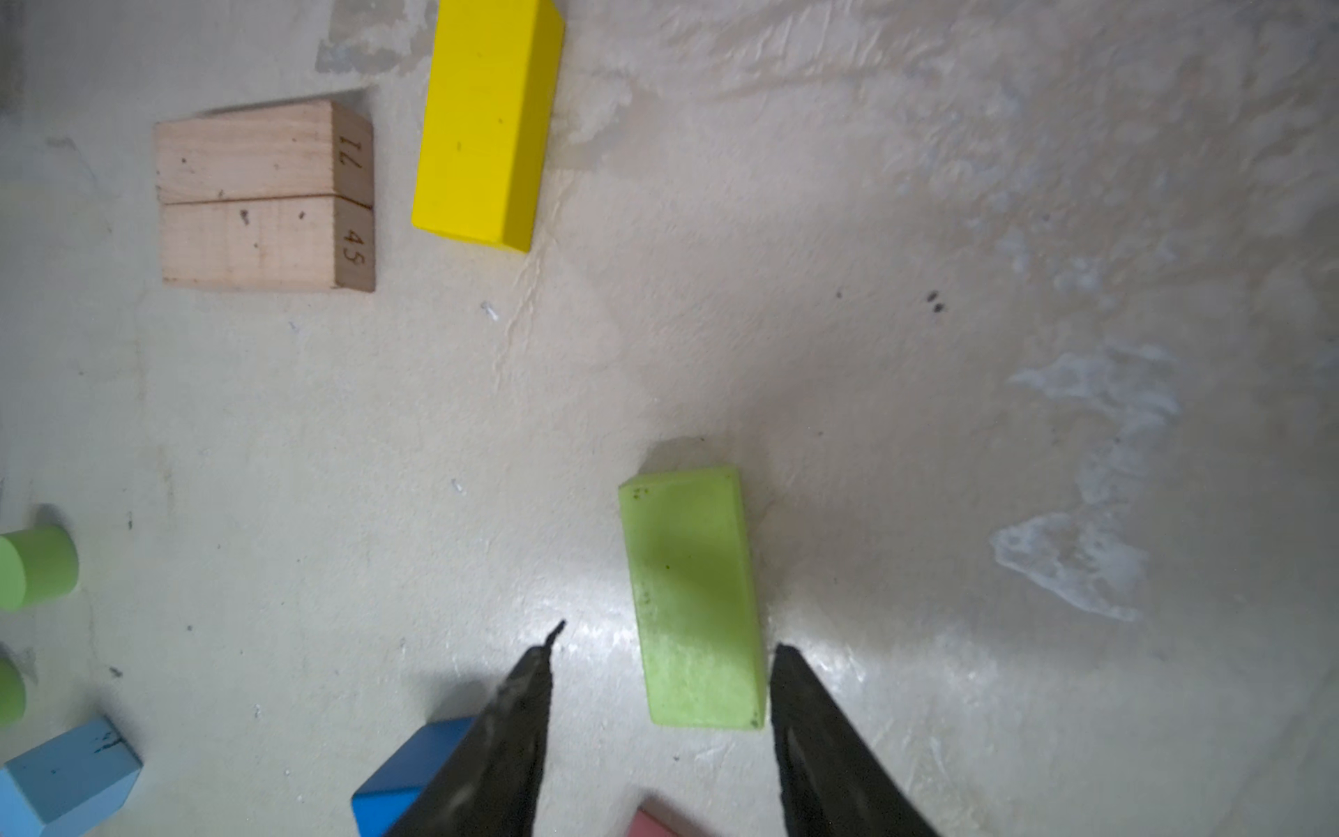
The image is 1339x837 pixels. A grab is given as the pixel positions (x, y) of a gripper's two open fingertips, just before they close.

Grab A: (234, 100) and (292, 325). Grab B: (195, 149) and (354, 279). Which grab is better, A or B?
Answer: A

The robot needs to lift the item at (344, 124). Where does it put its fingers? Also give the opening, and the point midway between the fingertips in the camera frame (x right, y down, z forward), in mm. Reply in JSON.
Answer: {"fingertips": [[273, 93], [278, 328]], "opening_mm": 72, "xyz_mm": [-130, -63, 158]}

